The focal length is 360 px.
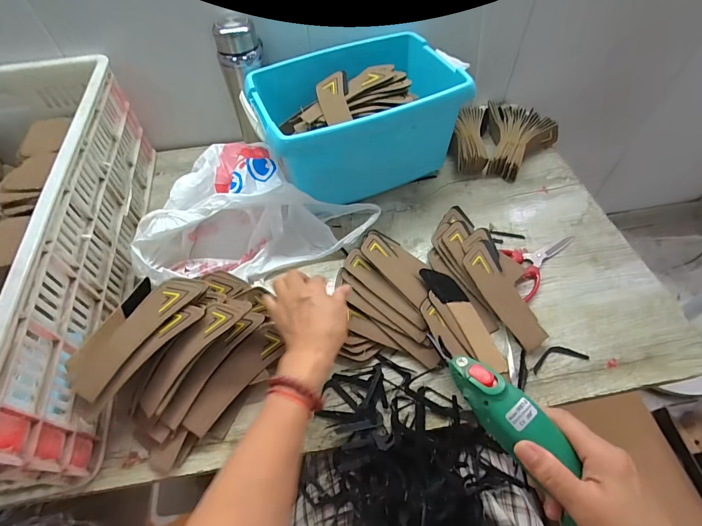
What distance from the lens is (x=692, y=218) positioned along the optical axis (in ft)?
4.282

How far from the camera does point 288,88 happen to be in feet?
2.069

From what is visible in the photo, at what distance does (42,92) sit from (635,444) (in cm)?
139.0

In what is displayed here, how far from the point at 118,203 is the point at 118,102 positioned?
0.200 metres

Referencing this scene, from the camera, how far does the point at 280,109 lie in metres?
0.636

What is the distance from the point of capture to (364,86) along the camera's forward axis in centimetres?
58.0

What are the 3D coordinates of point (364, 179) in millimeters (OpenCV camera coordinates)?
(23, -141, 615)

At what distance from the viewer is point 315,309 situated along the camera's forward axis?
15.74 inches

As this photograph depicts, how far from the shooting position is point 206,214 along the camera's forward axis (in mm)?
526

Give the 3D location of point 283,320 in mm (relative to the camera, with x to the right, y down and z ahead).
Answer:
(-78, 67, 421)

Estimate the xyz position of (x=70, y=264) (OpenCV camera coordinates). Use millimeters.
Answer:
(-328, 2, 425)

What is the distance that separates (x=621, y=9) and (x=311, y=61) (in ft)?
2.606

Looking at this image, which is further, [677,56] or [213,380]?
[677,56]

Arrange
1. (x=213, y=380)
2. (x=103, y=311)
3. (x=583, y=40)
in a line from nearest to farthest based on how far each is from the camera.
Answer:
1. (x=213, y=380)
2. (x=103, y=311)
3. (x=583, y=40)

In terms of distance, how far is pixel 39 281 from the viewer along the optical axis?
0.368 metres

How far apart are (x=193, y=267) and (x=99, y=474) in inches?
10.76

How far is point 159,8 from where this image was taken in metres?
0.664

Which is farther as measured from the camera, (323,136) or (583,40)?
(583,40)

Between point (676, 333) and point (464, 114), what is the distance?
1.604 ft

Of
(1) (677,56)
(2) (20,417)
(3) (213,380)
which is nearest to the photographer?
(2) (20,417)

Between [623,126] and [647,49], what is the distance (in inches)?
7.36

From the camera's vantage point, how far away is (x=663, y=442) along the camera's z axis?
805 mm

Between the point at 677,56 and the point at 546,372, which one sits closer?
the point at 546,372
